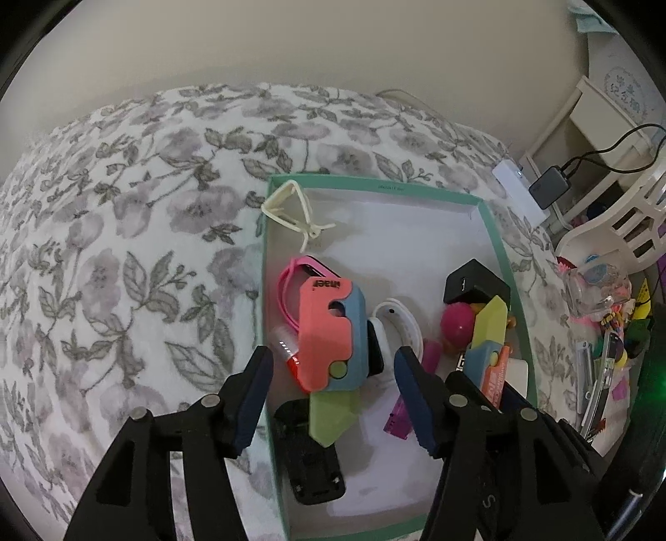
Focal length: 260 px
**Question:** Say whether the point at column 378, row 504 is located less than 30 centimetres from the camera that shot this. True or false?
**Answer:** True.

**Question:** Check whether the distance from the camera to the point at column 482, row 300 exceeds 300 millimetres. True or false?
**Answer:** False.

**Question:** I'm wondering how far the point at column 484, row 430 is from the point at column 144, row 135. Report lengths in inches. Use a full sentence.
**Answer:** The 3D distance between the point at column 144, row 135 and the point at column 484, row 430 comes to 17.7 inches.

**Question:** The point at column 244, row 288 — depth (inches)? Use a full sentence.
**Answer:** The distance between the lens and the point at column 244, row 288 is 7.7 inches.

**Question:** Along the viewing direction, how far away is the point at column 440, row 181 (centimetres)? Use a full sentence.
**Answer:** The point at column 440, row 181 lies at roughly 28.6 centimetres from the camera.

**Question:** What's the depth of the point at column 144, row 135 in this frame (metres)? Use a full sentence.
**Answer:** The range from the camera to the point at column 144, row 135 is 0.244 metres.

